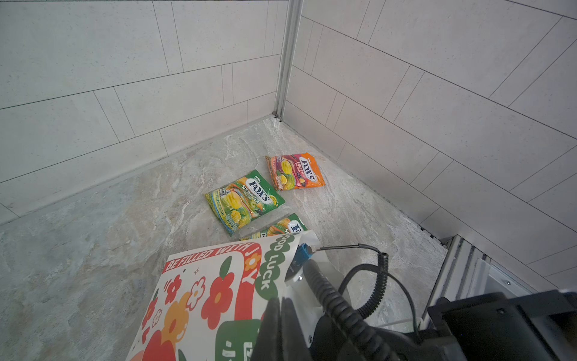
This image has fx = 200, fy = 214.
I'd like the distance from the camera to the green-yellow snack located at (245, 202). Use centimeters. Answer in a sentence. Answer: The camera is separated from the green-yellow snack located at (245, 202) by 50.2 cm.
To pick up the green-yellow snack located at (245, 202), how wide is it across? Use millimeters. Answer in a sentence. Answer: The true width of the green-yellow snack located at (245, 202) is 116 mm.
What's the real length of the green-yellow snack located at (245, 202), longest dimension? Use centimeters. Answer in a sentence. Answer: Measured end to end, the green-yellow snack located at (245, 202) is approximately 16.3 cm.
